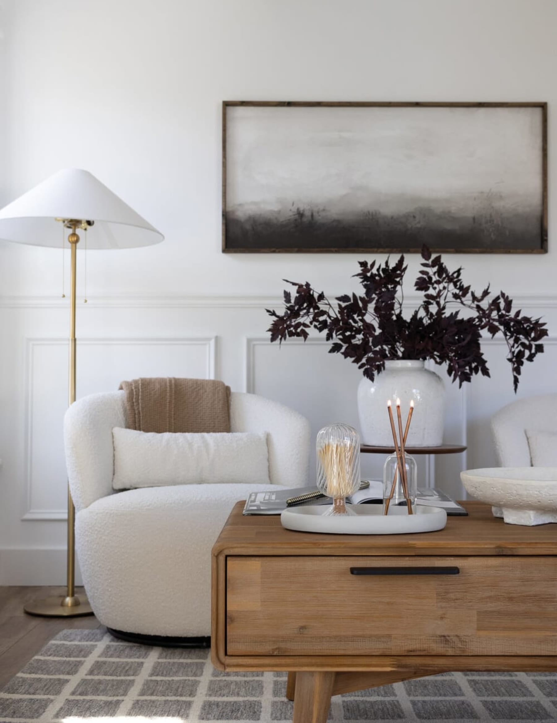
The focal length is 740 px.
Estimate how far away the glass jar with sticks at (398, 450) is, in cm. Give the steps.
Edges: (388, 400), (386, 515)
Real span ≈ 22.0 cm
Span in pixels = √((388 − 386)² + (515 − 400)²) = 115 px
Depth = focal length × real span ÷ span in pixels = 740 × 22.0 ÷ 115 = 141.6 cm
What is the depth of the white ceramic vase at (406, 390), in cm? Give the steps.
Edges: (357, 403), (445, 403)
Real span ≈ 29.5 cm
Span in pixels = 445 − 357 = 88 px
Depth = focal length × real span ÷ span in pixels = 740 × 29.5 ÷ 88 = 248.1 cm
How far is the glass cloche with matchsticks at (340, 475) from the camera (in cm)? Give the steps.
Edges: (337, 424), (339, 515)
Real span ≈ 17.7 cm
Span in pixels = √((339 − 337)² + (515 − 424)²) = 91 px
Depth = focal length × real span ÷ span in pixels = 740 × 17.7 ÷ 91 = 143.9 cm
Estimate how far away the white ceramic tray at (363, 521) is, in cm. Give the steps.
Edges: (281, 519), (447, 519)
Real span ≈ 28.9 cm
Span in pixels = 447 − 281 = 166 px
Depth = focal length × real span ÷ span in pixels = 740 × 28.9 ÷ 166 = 128.8 cm
